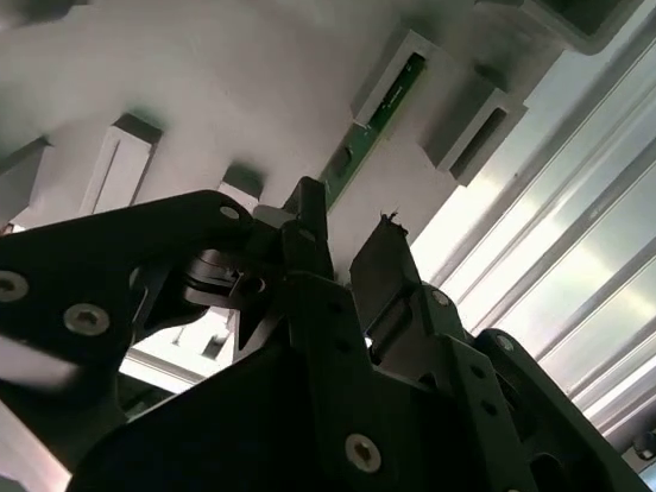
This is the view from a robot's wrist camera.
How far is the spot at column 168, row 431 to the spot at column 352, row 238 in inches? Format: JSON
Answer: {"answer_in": 6}
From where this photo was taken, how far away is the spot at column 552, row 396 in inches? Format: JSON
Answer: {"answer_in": 4}
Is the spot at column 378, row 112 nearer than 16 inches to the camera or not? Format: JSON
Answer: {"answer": true}
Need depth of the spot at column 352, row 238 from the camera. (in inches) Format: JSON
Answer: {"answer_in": 9}
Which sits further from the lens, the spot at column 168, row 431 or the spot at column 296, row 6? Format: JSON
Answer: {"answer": "spot at column 296, row 6"}
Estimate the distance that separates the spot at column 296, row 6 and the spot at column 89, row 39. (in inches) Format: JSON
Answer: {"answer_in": 3}
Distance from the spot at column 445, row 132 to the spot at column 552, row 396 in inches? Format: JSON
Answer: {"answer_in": 4}
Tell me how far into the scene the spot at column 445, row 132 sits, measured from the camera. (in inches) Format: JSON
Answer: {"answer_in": 7}
